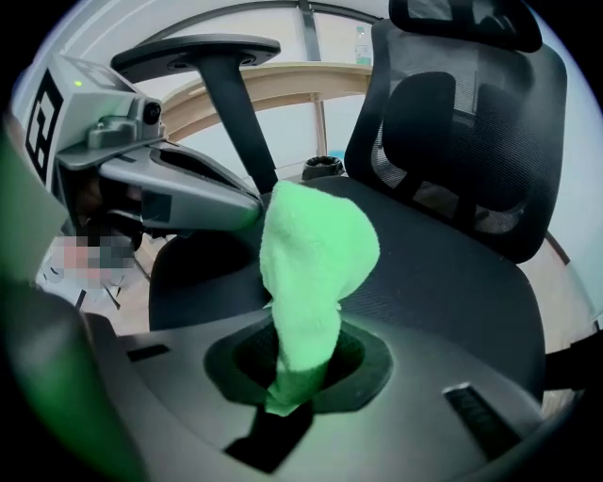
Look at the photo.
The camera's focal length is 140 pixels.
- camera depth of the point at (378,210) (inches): 8.8
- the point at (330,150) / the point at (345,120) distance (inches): 14.0
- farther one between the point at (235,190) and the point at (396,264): point at (396,264)
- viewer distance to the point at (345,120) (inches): 46.1
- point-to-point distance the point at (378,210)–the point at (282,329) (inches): 9.0
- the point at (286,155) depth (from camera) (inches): 53.2
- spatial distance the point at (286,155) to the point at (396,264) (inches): 59.8
